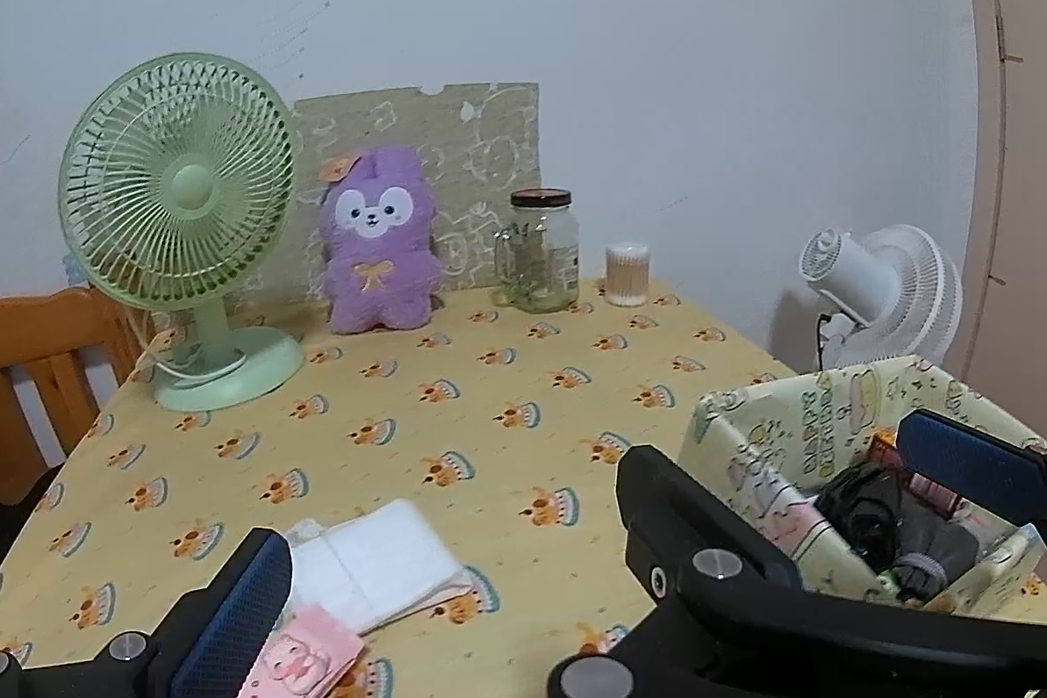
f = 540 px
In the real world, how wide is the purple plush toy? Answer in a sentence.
The true width of the purple plush toy is 11.9 cm.
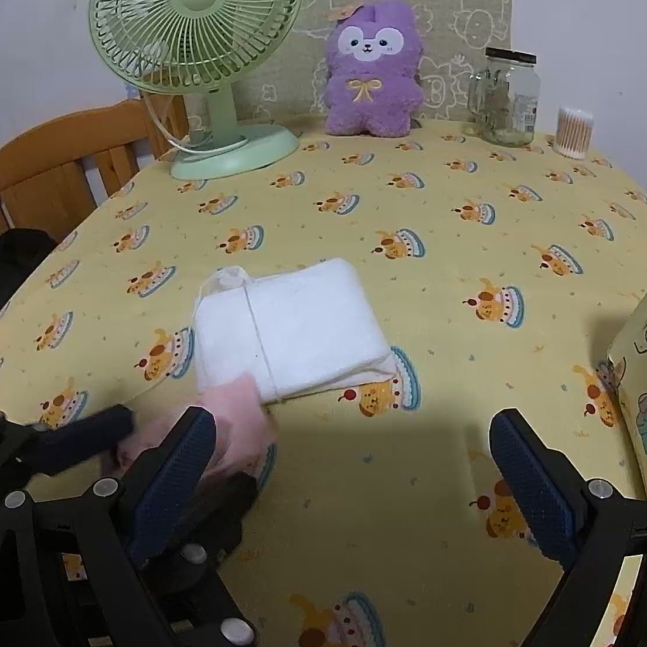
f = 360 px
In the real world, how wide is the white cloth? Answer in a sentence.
The true width of the white cloth is 8.5 cm.
